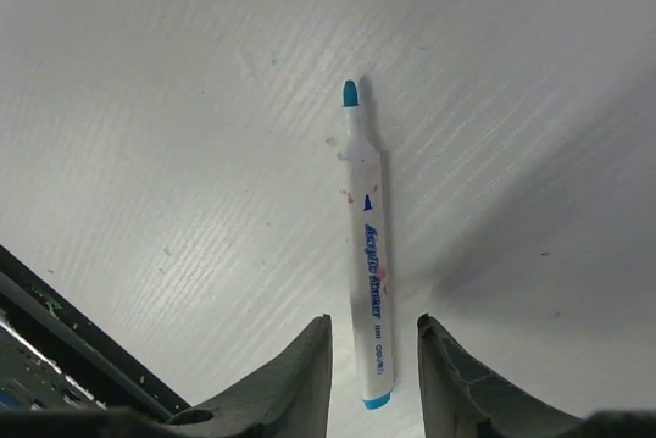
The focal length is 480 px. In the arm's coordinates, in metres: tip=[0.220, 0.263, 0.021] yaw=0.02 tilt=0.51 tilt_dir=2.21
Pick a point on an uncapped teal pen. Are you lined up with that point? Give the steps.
Uncapped teal pen: pixel (370, 243)
Going straight down, the gripper lands at: (379, 313)
Offset right in the image ≈ -0.002 m
Offset up in the image ≈ 0.025 m
Image right, in the arm's axes = (cos(yaw), sin(yaw)) = (cos(0.02), sin(0.02)) = (1.000, 0.020)
Image up, in the arm's axes = (-sin(yaw), cos(yaw)) = (-0.020, 1.000)
Move = offset right × image right + offset up × image up = -0.002 × (1.000, 0.020) + 0.025 × (-0.020, 1.000) = (-0.003, 0.025) m
Goal = tip + move = (0.220, 0.263) + (-0.003, 0.025) = (0.217, 0.288) m
Length of the move = √((-0.003)² + 0.025²) = 0.025 m
Lined up (within 0.02 m)? 0.025 ≥ 0.02, so no
